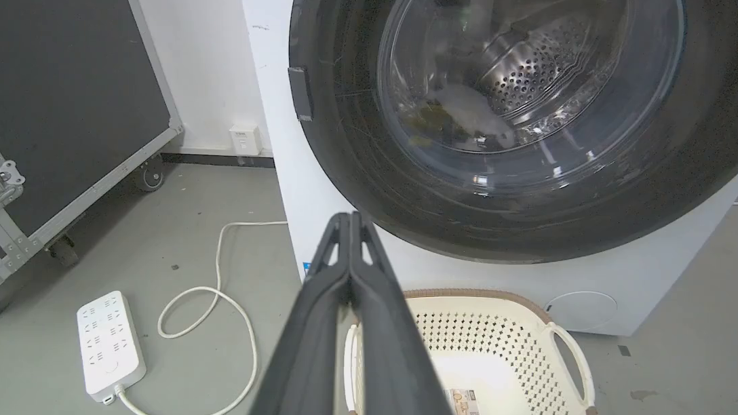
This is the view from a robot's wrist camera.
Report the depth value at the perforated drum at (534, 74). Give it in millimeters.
Roughly 396 mm.
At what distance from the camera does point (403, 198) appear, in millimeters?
Maybe 453 mm.
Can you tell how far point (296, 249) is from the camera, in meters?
0.598 m.
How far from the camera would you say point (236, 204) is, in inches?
Roughly 40.3 in from the viewpoint.
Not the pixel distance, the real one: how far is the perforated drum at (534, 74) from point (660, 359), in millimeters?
Somewhere around 577 mm.
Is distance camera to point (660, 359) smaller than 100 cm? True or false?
true
